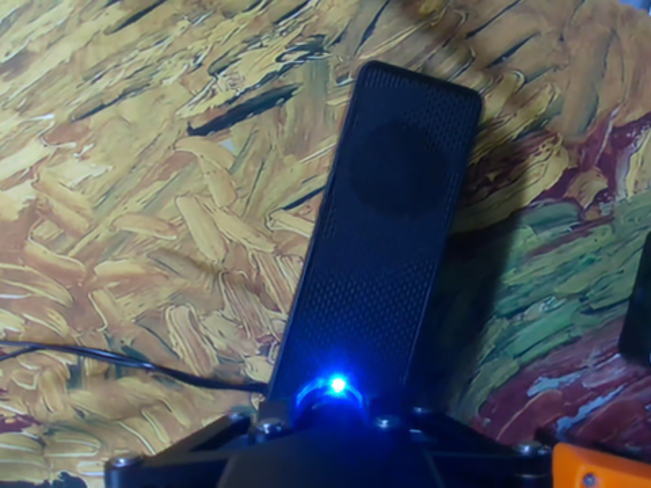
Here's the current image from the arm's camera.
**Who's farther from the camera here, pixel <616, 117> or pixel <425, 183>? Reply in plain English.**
Pixel <616, 117> sits farther back.

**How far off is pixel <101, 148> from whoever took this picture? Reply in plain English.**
About 12.8 inches from the camera.

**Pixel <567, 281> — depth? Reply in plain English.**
That's 12.3 inches.

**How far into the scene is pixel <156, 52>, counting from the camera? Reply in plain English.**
The depth is 12.8 inches.

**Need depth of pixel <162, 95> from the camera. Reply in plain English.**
Roughly 12.8 inches.

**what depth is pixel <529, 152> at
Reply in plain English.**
12.4 inches.

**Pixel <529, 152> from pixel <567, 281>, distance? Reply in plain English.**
The distance is about 2.7 inches.

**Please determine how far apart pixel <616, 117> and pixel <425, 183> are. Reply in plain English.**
Roughly 4.9 inches.

